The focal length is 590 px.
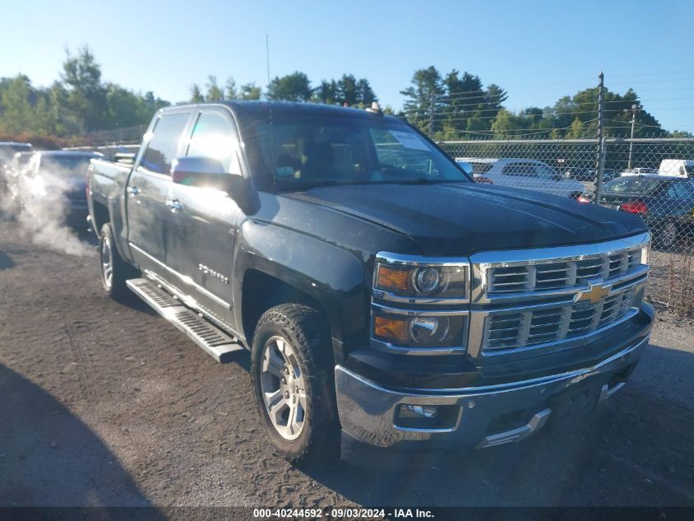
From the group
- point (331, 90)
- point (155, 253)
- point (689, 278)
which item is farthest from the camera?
point (331, 90)

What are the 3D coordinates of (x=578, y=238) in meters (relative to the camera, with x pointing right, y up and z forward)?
(1.12, 0.11, 2.84)

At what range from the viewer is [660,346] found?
5170mm

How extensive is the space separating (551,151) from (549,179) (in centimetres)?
111

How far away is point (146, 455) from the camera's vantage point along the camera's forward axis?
342cm

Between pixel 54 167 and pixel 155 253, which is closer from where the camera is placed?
pixel 155 253

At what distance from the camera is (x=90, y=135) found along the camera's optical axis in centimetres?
4708

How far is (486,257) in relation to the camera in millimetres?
2560

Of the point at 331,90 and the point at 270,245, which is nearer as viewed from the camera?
the point at 270,245

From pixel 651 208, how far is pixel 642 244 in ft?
26.5

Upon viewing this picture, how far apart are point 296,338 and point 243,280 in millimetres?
748

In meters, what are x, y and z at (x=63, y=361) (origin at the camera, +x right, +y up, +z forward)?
(-2.32, -0.83, 4.81)

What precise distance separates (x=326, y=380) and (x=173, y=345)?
2.81 m

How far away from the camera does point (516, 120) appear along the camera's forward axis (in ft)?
36.7

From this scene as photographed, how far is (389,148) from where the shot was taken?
14.6 ft

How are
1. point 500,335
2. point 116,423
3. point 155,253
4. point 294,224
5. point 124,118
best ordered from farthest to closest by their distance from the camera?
1. point 124,118
2. point 155,253
3. point 116,423
4. point 294,224
5. point 500,335

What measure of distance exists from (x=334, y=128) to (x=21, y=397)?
2.93 meters

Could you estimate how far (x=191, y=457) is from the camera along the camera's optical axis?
3.42 m

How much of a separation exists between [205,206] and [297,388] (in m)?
1.54

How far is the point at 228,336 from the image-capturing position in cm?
403

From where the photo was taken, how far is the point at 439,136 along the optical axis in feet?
36.0

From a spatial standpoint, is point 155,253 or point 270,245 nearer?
point 270,245

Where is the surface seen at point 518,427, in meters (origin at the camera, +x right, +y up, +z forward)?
(0.80, -0.78, 2.74)
